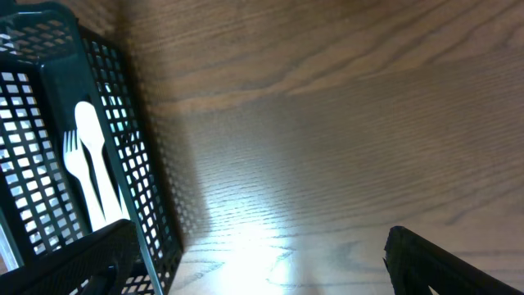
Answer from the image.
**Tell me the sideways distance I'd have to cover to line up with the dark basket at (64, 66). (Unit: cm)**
left 21.8

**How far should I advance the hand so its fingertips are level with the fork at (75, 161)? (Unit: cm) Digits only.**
19.5

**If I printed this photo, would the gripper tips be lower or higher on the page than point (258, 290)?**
higher

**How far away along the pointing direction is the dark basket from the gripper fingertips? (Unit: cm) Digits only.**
22.9

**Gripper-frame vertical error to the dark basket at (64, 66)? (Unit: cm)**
up 3.0

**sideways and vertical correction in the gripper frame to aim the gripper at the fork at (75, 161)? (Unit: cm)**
left 21.2, then down 7.0

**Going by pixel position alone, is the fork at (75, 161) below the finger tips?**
no

